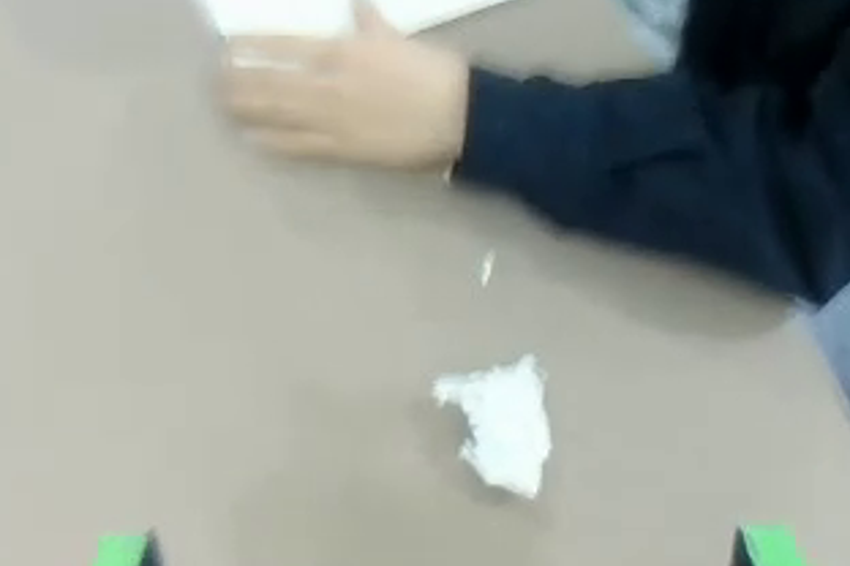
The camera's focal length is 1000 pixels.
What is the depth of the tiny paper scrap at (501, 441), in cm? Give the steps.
Physical size ≈ 7.5 cm
Edge pixels: (484, 370), (514, 494)
Size in the image = √((514 - 484)² + (494 - 370)²) = 128 px
Depth = focal length · physical size / size in the image = 1000 · 7.5 / 128 = 58.6 cm
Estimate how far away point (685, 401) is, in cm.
60.8
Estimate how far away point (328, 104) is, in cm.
55.4
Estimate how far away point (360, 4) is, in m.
0.575
